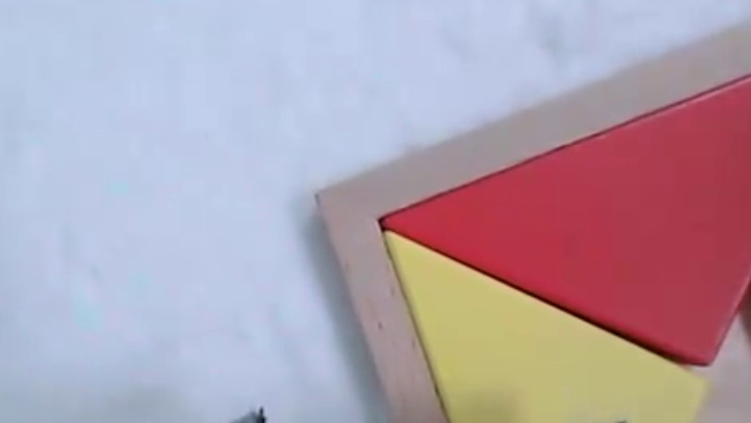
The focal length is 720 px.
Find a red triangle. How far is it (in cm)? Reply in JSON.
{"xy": [640, 217], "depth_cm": 13.5}
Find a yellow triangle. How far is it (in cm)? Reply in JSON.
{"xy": [532, 390], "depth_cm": 13.7}
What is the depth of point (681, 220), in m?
0.13
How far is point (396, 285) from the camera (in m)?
0.14
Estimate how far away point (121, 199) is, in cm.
15.7
